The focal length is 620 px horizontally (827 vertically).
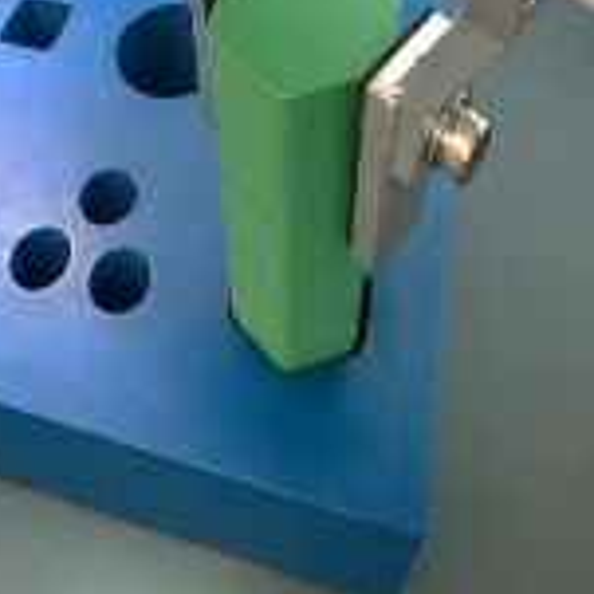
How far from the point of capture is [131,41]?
238mm

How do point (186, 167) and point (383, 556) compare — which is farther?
point (186, 167)

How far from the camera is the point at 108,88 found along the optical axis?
21.7cm

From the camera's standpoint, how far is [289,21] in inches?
4.53

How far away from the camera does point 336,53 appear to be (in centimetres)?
11.1

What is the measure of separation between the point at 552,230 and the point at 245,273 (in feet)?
0.542

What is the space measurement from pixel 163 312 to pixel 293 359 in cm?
4.1

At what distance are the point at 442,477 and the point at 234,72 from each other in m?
0.140

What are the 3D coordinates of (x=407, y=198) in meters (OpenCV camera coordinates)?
(0.022, -0.015, 0.127)

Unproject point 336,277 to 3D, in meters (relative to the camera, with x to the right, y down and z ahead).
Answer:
(0.009, -0.003, 0.144)

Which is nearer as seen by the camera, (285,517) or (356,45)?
(356,45)

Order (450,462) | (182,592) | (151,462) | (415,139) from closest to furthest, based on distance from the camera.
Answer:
(415,139), (151,462), (182,592), (450,462)

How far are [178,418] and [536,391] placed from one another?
136 mm

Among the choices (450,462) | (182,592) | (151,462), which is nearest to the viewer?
(151,462)

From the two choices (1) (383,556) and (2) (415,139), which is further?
(1) (383,556)

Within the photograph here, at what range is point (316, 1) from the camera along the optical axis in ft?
0.387

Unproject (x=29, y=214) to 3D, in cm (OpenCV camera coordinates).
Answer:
(-8.5, -2.0, 19.1)

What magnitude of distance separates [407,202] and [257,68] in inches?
1.50

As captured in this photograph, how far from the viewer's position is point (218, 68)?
116 millimetres

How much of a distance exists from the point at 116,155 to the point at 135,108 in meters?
0.018

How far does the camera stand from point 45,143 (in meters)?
0.204

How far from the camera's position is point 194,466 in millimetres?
156

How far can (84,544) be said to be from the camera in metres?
0.196
